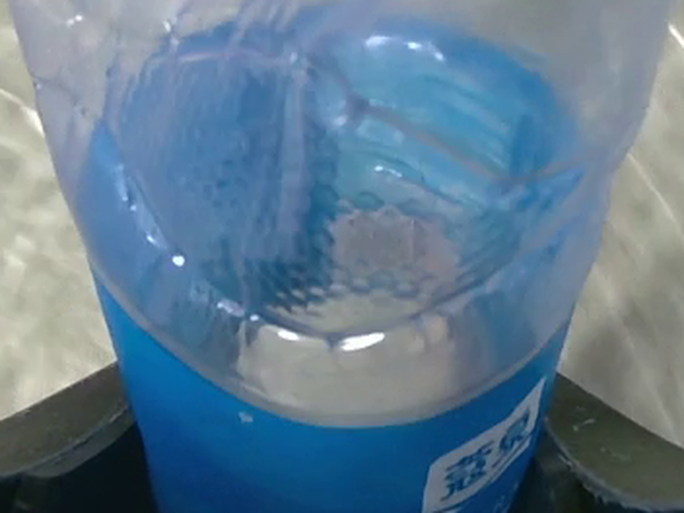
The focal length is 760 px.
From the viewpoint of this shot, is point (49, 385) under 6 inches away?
no
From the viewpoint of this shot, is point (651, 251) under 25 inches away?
yes
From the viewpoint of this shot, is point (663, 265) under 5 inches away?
no
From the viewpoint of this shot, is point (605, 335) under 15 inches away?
yes
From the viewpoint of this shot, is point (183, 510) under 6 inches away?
yes
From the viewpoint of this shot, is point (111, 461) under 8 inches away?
yes
